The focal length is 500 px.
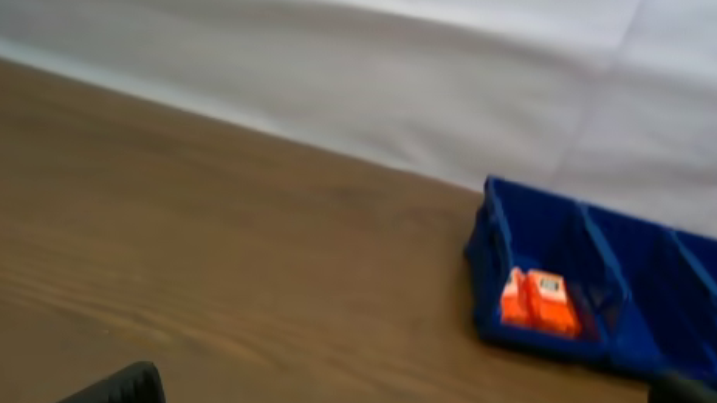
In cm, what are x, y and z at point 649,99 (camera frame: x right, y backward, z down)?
(33.6, -55.5, -11.7)

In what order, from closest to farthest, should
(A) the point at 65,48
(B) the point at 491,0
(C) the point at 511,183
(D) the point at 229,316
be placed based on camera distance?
1. (D) the point at 229,316
2. (C) the point at 511,183
3. (B) the point at 491,0
4. (A) the point at 65,48

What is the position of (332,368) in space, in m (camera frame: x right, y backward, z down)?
(-0.017, -0.348, 0.116)

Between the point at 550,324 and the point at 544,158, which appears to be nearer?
the point at 550,324

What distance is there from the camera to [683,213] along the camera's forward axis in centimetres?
61.8

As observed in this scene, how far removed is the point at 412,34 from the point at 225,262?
0.33 m

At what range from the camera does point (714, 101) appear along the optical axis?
0.55 m

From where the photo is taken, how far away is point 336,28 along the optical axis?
0.58 meters

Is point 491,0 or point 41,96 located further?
point 41,96

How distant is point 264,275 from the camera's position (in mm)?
415

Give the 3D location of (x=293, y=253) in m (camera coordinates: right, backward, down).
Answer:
(-0.056, -0.448, 0.046)

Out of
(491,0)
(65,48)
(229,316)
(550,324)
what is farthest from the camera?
(65,48)

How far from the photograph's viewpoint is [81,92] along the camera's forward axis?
62.4 cm

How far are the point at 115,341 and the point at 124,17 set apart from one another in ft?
1.43

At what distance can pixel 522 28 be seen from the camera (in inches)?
21.31

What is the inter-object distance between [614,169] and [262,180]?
422mm

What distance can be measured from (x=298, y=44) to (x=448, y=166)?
0.23 metres

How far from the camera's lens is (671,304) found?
0.44m

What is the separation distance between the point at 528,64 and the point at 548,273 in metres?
0.24

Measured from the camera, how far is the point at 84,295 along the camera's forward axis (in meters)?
0.36

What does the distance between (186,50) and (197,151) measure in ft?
0.47

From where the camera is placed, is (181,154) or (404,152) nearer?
(181,154)

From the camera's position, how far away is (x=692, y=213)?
617 millimetres
